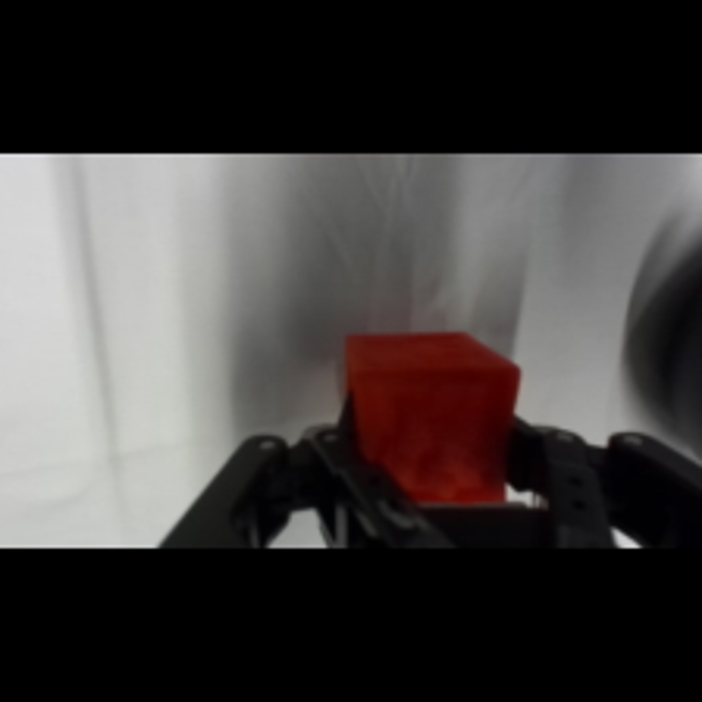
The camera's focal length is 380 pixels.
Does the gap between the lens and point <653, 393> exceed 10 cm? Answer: yes
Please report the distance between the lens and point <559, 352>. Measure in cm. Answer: 20.0
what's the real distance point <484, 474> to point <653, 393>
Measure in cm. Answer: 14.5
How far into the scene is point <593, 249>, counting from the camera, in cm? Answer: 18.7
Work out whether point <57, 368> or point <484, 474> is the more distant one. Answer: point <57, 368>
